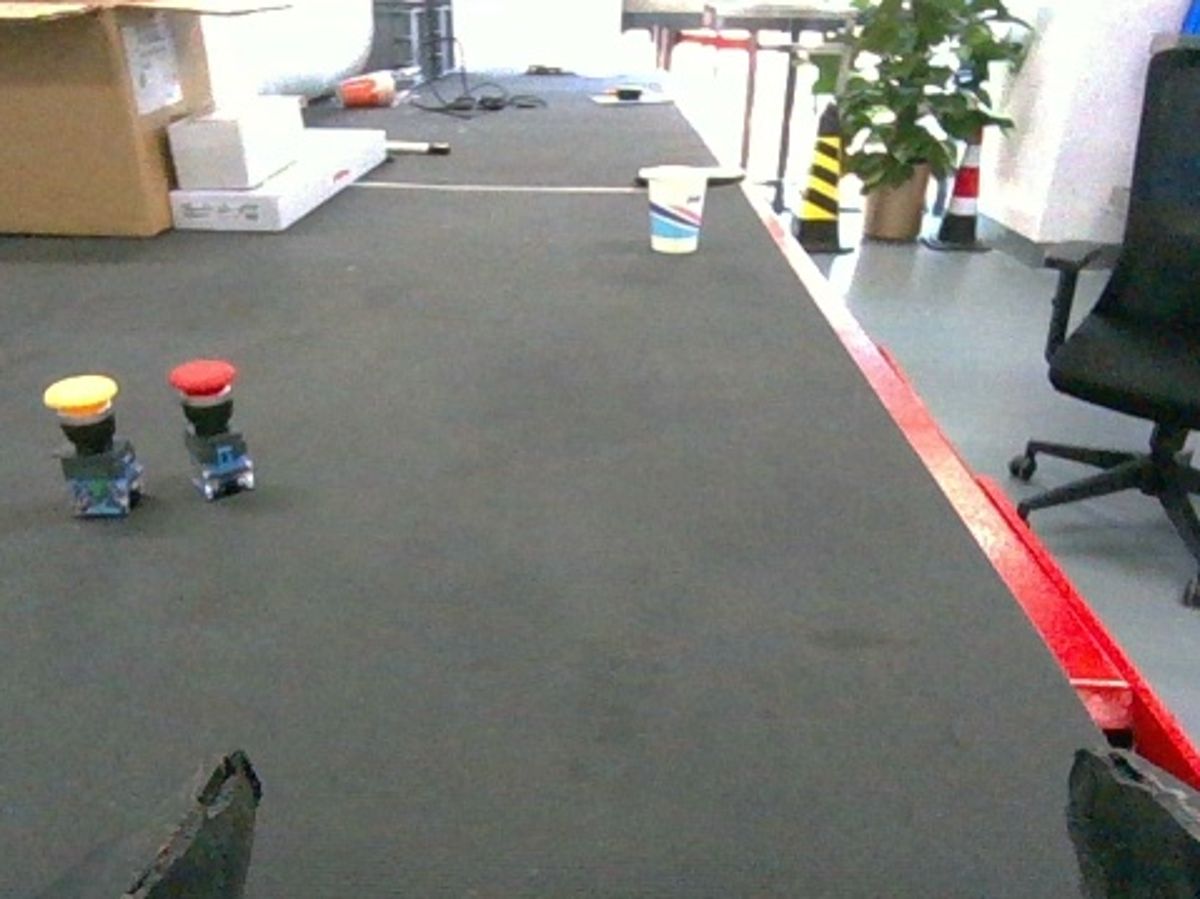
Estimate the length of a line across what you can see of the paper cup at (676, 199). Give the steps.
Real size: about 9.0 cm
Edges: (676, 169), (676, 251)
Size in the image = 251 - 169 = 82 px
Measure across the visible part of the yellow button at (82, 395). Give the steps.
Real size: about 3.7 cm
Edges: (46, 395), (116, 395)
Size in the image = 116 - 46 = 70 px
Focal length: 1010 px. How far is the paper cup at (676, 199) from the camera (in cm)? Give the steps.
Distance = focal length * real size / size in the image = 1010 * 9.0 / 82 = 110.9 cm
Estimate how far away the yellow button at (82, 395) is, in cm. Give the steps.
Distance = focal length * real size / size in the image = 1010 * 3.7 / 70 = 53.4 cm
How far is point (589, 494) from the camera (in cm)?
64.0
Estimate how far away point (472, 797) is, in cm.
40.4
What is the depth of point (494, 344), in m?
0.89
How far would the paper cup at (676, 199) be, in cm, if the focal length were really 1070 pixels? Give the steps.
Distance = focal length * real size / size in the image = 1070 * 9.0 / 82 = 117.4 cm
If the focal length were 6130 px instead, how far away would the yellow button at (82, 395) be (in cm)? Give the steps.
Distance = focal length * real size / size in the image = 6130 * 3.7 / 70 = 324.0 cm
